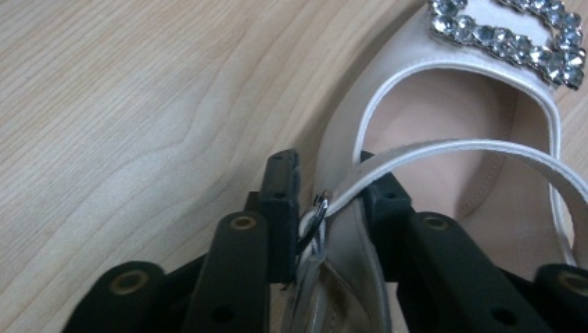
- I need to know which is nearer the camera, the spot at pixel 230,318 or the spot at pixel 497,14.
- Pretty sure it's the spot at pixel 230,318.
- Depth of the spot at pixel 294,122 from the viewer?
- The spot at pixel 294,122 sits about 5.4 inches away.
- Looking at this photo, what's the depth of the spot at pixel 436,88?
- 5.6 inches.
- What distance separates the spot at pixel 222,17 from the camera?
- I'd say 5.6 inches.
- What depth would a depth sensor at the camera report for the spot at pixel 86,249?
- Close to 4.9 inches.
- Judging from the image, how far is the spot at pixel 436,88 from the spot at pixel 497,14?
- Approximately 1.6 inches.
